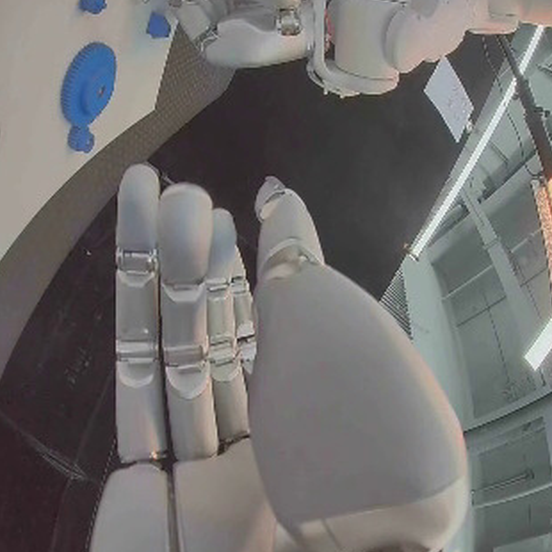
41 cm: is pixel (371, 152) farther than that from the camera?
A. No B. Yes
B
